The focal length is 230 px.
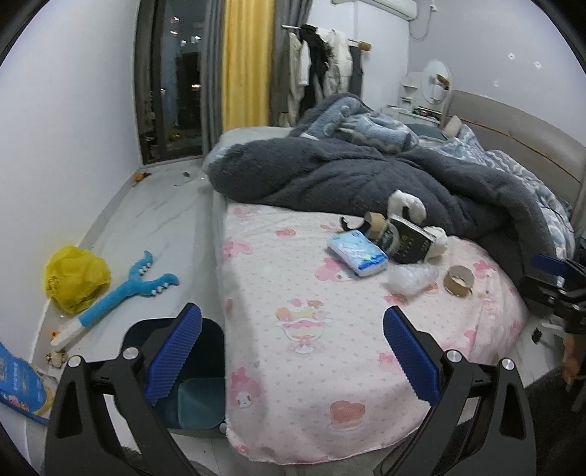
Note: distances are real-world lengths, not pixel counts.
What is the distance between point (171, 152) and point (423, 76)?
9.556 ft

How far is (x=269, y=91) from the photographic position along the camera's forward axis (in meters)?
1.719

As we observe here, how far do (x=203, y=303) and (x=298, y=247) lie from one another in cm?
59.0

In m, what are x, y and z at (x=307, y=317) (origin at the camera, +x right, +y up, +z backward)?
(0.015, -0.081, -0.224)

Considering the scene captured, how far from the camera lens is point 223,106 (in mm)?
1663

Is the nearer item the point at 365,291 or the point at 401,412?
the point at 401,412

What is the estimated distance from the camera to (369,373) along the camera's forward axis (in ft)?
0.562

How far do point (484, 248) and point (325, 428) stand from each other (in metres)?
0.454

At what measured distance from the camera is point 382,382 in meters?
0.163

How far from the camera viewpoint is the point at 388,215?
14.29 inches

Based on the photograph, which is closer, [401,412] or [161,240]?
[401,412]

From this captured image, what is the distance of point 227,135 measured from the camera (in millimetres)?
1085

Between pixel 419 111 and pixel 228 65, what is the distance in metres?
1.929

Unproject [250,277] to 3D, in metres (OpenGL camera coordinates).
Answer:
(-0.054, -0.049, -0.280)

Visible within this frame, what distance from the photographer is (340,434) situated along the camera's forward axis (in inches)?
5.41

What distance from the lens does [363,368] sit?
0.177m

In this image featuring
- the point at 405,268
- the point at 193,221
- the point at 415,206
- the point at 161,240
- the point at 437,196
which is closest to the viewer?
the point at 405,268

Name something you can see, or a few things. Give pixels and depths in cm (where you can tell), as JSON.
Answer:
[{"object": "yellow bag", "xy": [76, 278]}, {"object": "dark blue bin", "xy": [196, 375], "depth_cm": 51.0}, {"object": "blue toy", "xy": [122, 293], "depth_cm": 69.2}]
